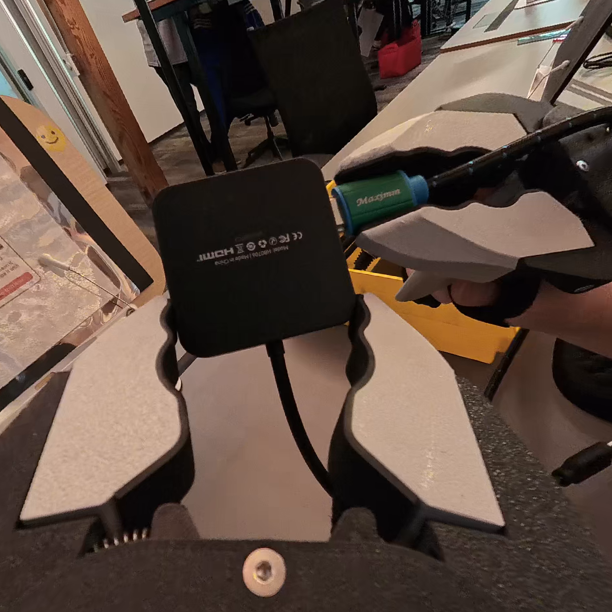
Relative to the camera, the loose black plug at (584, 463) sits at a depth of 29.6 cm.
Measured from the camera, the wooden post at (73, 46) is 226.7 cm away.
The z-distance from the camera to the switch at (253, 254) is 11.9 cm.
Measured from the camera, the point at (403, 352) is 10.0 cm away.
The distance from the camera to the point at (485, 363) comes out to 39.2 cm.
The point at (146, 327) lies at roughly 10.1 cm from the camera.
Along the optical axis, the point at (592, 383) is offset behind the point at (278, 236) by 21.7 cm.
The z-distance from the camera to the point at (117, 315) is 34.4 cm.
